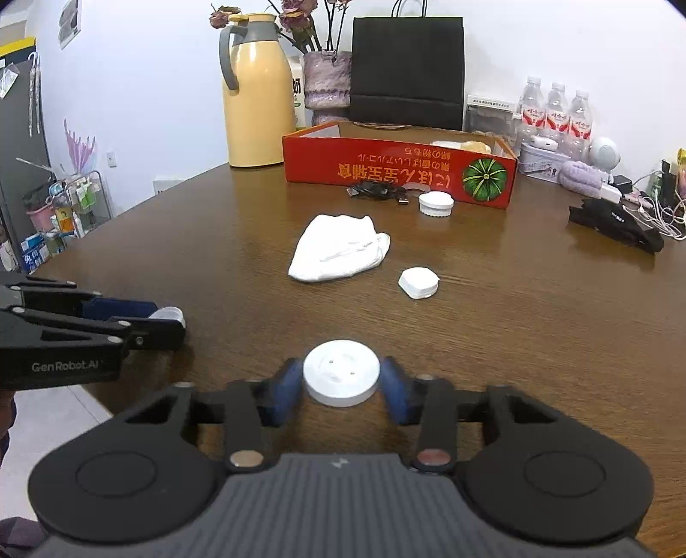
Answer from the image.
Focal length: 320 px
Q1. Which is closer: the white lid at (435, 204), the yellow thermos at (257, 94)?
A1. the white lid

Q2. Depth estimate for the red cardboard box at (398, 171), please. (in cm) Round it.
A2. 39 centimetres

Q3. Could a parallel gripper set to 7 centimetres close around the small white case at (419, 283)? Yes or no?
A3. yes

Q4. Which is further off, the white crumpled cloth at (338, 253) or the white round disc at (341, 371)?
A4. the white crumpled cloth

